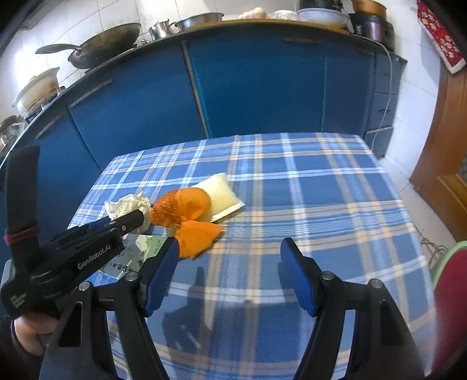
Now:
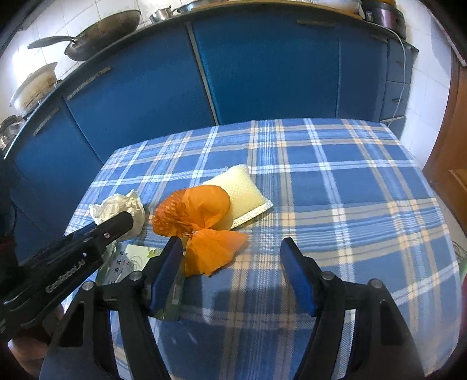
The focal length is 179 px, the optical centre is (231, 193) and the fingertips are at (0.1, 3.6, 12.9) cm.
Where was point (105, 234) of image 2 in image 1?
[122, 227]
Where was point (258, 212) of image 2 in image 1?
[232, 209]
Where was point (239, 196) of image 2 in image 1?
[217, 197]
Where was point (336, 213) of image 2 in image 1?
[298, 212]
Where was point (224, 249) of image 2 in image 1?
[205, 237]
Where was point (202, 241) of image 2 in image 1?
[188, 230]
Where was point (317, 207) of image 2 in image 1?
[282, 207]
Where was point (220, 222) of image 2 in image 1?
[202, 215]
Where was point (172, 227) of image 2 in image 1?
[166, 218]
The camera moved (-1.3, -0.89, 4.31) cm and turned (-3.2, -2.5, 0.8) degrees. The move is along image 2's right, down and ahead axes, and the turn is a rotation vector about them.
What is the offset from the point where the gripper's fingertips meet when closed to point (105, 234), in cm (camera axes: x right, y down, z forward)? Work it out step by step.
Match in image 1: (122, 227)
Lens distortion: too large to triangulate
Depth by eye ≈ 11.0 cm
Right of the camera ≈ -9.6 cm
Down from the camera ≈ 3.1 cm
Offset = (right, down, depth) - fingertips = (-9.6, 3.1, 11.0) - (0.1, 3.6, 12.9) = (-9.7, -0.5, -1.9) cm
Between the fingers? no
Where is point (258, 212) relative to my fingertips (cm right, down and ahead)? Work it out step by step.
Match in image 1: (232, 209)
Lens distortion: small
Without the rotation = (232, 209) rotated by (3.2, 2.5, -0.8) degrees = (240, 199)
Shift in x = 240 - 258 = -18 px
Pixels from centre = 240 - 231 = 9 px
Depth = (focal length × move right - pixels from centre × move ahead) / shift = (179 × (-1.3) - 9 × 4.31) / (-18) = (-232.7 - 38.79) / (-18) = -271.49 / (-18) = 15.1 cm
Right of the camera = (x - centre x) × depth / focal length = (258 - 231) × 15.1 / 179 = 2.3 cm
Down from the camera = (y - centre y) × depth / focal length = (212 - 193) × 15.1 / 179 = 1.6 cm
Offset = (right, down, depth) - fingertips = (2.3, 1.6, 15.1) - (0.1, 3.6, 12.9) = (2.2, -2.0, 2.2) cm
Between the fingers? no
